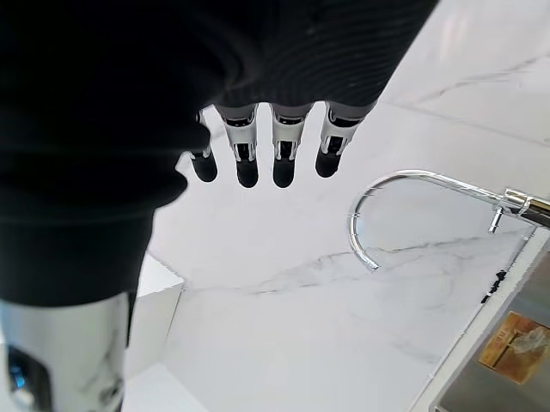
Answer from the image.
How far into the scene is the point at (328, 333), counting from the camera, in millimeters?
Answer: 679 mm
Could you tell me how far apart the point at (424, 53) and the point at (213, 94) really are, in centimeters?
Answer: 69.8 cm
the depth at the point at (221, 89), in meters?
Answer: 0.061 m
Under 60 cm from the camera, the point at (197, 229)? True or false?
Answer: false
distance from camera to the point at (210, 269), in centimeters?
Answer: 83.1 cm
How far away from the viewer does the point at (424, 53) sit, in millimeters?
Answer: 570 mm
